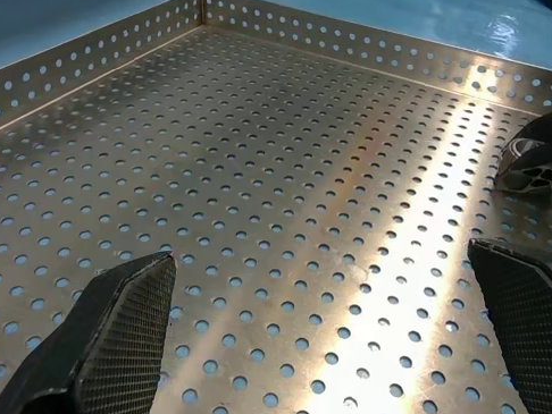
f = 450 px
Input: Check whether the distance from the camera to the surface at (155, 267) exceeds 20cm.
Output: no
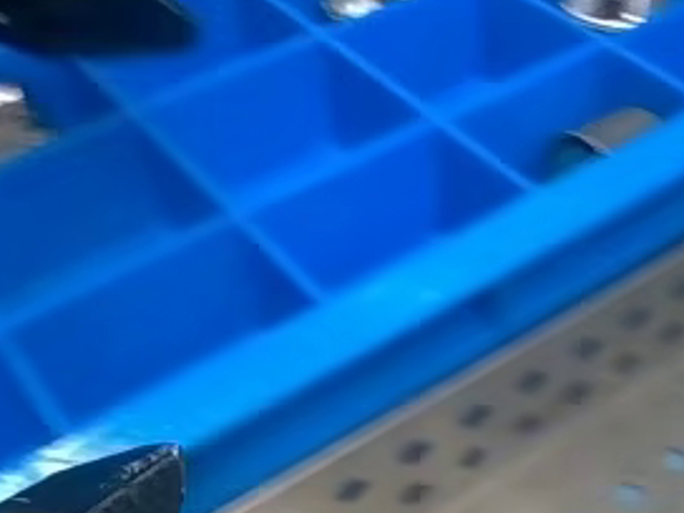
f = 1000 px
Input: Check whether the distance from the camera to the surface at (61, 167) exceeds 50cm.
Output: no
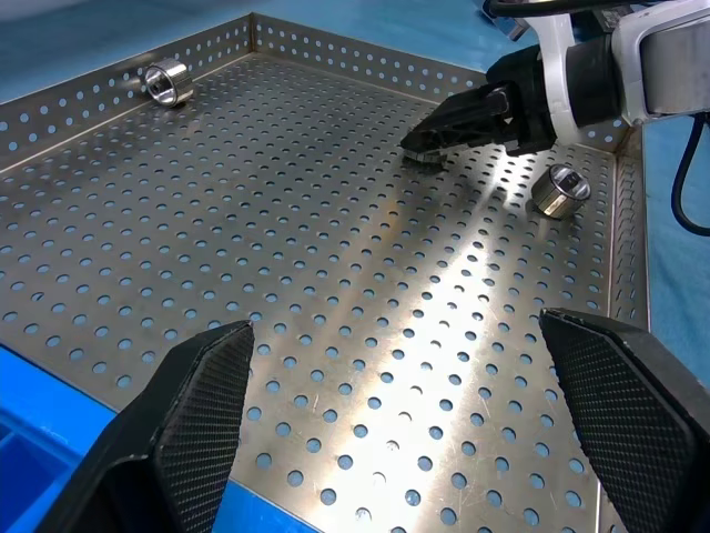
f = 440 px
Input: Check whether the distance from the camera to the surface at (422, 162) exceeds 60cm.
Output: no
